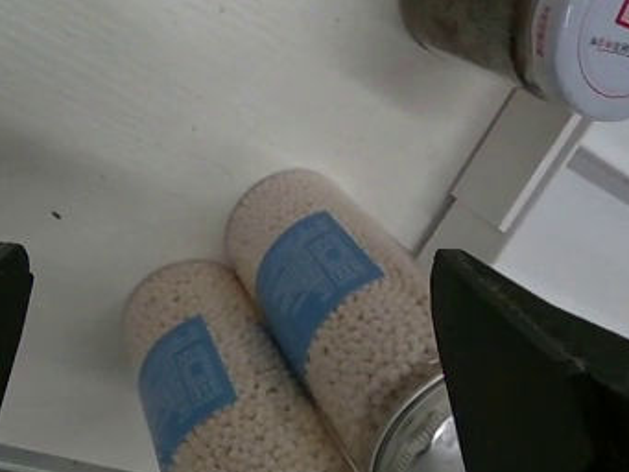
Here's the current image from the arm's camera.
Are the camera and the spot at pixel <537, 133> separated by more than 9 inches?
1. No 2. Yes
-> 2
Let me know how far beyond the spot at pixel <460, 412> the spot at pixel <107, 113> sits along the viewing direction.
1. 36.1 inches 2. 10.0 inches 3. 19.0 inches 4. 5.3 inches
-> 4
Between the spot at pixel <458, 415> and the spot at pixel <377, 102>, what's closest to the camera?
1. the spot at pixel <377, 102> 2. the spot at pixel <458, 415>
-> 2
quick q: the spot at pixel <557, 349> farther from cam than the spot at pixel <214, 469>?
1. No 2. Yes
-> 1
Measure the spot at pixel <460, 412> to the spot at pixel <377, 102>, straight line.
1. 12.0 inches 2. 7.9 inches 3. 3.4 inches 4. 5.2 inches
-> 2
